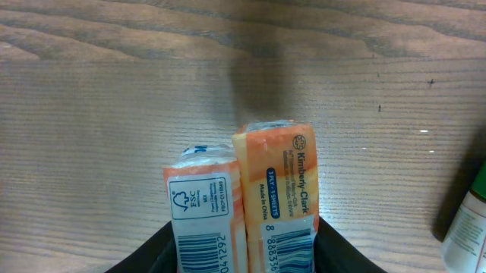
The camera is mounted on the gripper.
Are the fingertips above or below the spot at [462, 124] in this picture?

below

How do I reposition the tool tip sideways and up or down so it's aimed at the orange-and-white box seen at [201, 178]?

0.4 inches left, then 1.2 inches up

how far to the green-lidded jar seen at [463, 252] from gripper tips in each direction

6.2 inches right, then 3.1 inches down, then 2.0 inches forward

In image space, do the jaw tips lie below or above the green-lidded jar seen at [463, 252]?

above

